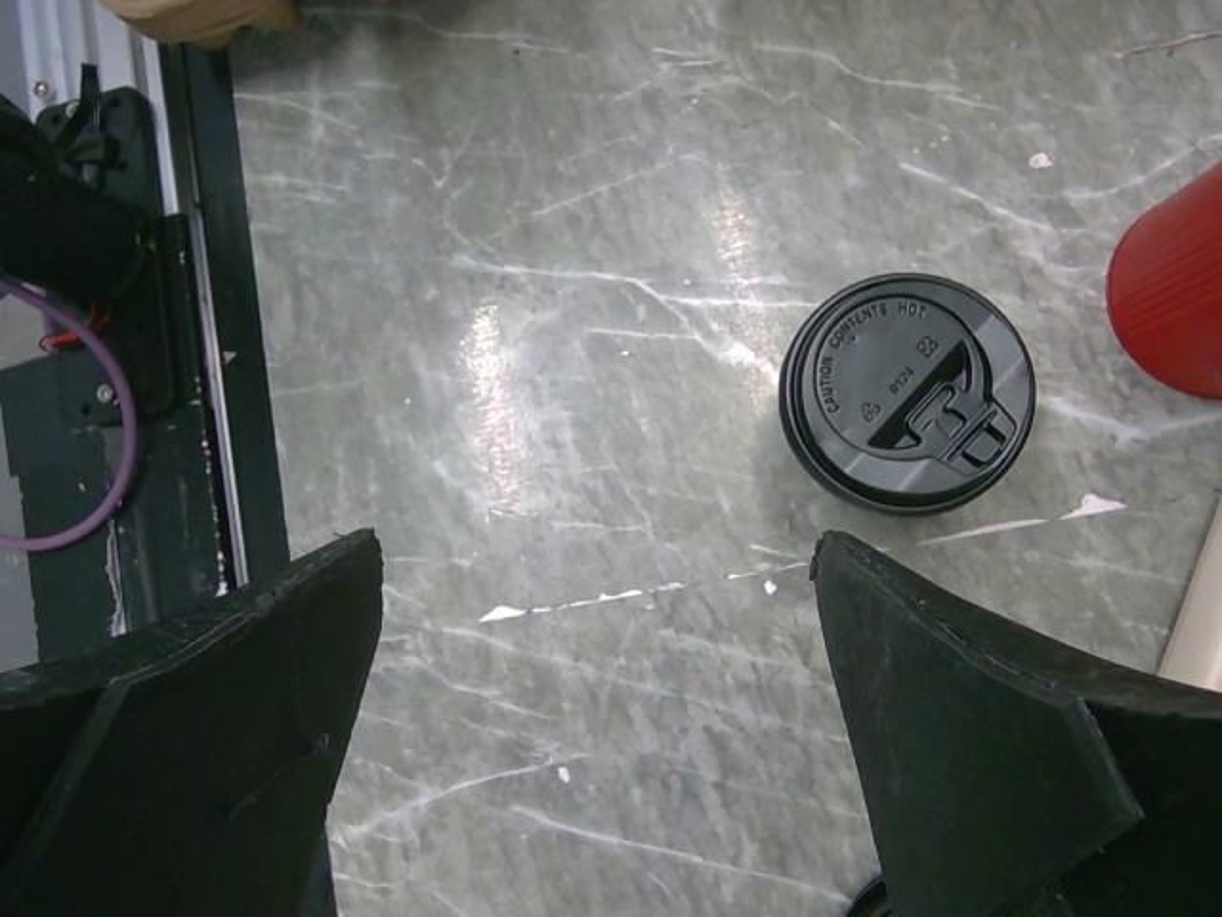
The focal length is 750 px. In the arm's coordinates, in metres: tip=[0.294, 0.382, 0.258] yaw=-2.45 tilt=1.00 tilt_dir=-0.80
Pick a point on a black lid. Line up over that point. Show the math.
Black lid: at (905, 377)
Where the gripper would land: (676, 546)
Gap right in the image ≈ 0.090 m
Gap up in the image ≈ 0.060 m
Image right, in the arm's axes = (cos(yaw), sin(yaw)) = (cos(-2.45), sin(-2.45)) = (-0.770, -0.638)
Image up, in the arm's axes = (-sin(yaw), cos(yaw)) = (0.638, -0.770)
Move = gap right * image right + gap up * image up = 0.090 * (-0.770, -0.638) + 0.060 * (0.638, -0.770) = (-0.031, -0.104) m
Target = tip + move = (0.294, 0.382) + (-0.031, -0.104) = (0.263, 0.278) m
Length of the move = sqrt((-0.031)^2 + (-0.104)^2) = 0.109 m
Lined up to begin with (within 0.02 m)? 0.109 >= 0.02, so no
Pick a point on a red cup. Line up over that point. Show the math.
Red cup: at (1165, 276)
Where the gripper would land: (676, 546)
Gap right in the image ≈ 0.218 m
Gap up in the image ≈ 0.118 m
Image right, in the arm's axes = (cos(yaw), sin(yaw)) = (cos(-2.45), sin(-2.45)) = (-0.770, -0.638)
Image up, in the arm's axes = (-sin(yaw), cos(yaw)) = (0.638, -0.770)
Move = gap right * image right + gap up * image up = 0.218 * (-0.770, -0.638) + 0.118 * (0.638, -0.770) = (-0.093, -0.230) m
Target = tip + move = (0.294, 0.382) + (-0.093, -0.230) = (0.201, 0.152) m
Length of the move = sqrt((-0.093)^2 + (-0.230)^2) = 0.248 m
Lined up to begin with (within 0.02 m)? 0.248 >= 0.02, so no
